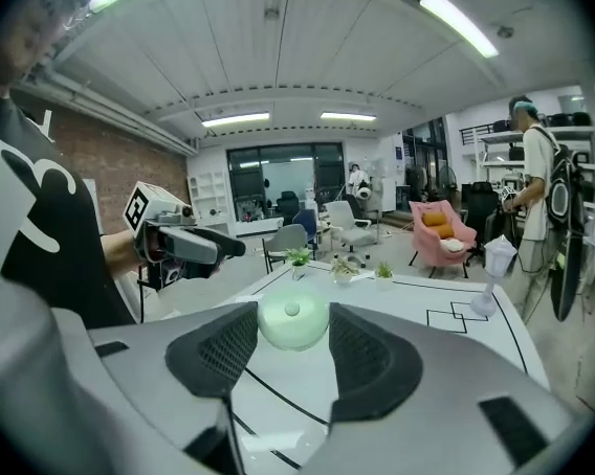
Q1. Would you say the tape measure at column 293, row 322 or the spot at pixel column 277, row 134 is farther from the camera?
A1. the spot at pixel column 277, row 134

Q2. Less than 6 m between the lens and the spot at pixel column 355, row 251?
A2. yes

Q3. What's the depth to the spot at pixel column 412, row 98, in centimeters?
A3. 216.2 cm

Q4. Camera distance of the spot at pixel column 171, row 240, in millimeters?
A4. 178 mm

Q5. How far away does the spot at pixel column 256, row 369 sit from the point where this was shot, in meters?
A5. 0.250 m

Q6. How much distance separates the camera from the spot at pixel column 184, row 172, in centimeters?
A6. 350.6 cm

